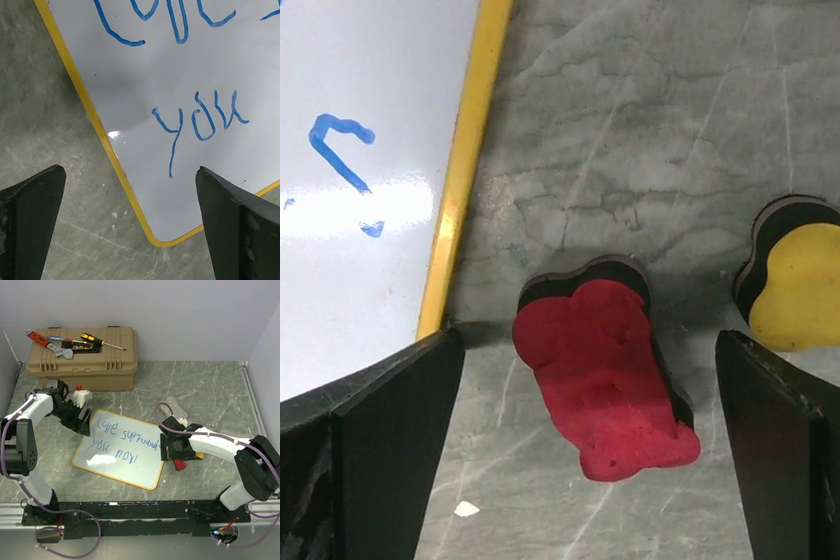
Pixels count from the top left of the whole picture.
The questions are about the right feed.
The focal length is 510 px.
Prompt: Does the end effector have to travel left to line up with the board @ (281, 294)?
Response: yep

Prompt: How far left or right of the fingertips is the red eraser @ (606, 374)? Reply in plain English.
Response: Estimate: 0.5 cm to the right.

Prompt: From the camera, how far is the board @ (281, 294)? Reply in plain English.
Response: I'd estimate 13.8 cm.

